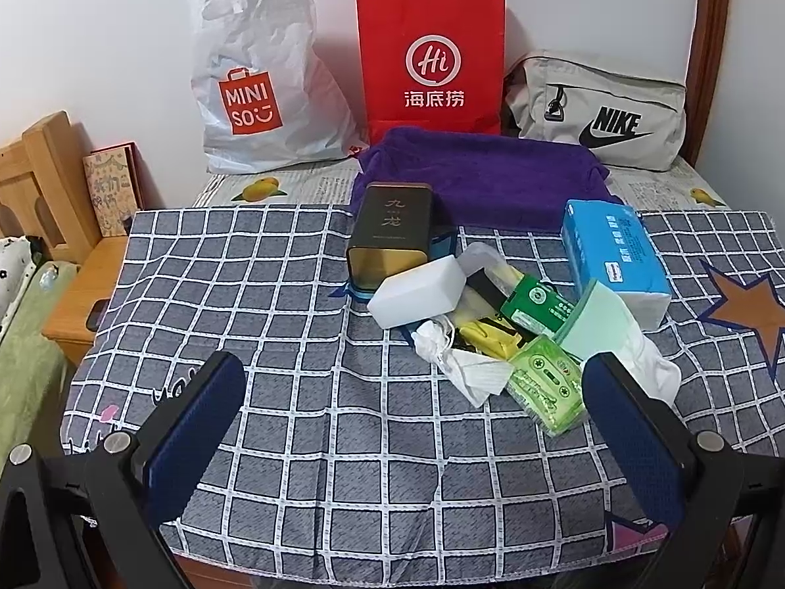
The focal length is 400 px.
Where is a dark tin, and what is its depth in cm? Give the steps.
Position in the image: (390, 223)
Edges: (351, 234), (431, 239)
Span in pixels = sqrt((431 - 351)^2 + (239 - 234)^2) = 80 px
Real span ≈ 7.9 cm
Depth = focal length * real span / span in pixels = 400 * 7.9 / 80 = 39.5 cm
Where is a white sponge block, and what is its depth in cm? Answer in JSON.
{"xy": [419, 298], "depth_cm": 34.5}
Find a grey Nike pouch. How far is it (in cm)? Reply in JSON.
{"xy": [601, 112], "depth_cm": 60.2}
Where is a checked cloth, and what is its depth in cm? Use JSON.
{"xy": [263, 282], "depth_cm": 42.8}
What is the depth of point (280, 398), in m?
0.31
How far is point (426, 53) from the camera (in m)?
0.58
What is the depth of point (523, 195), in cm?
55.2
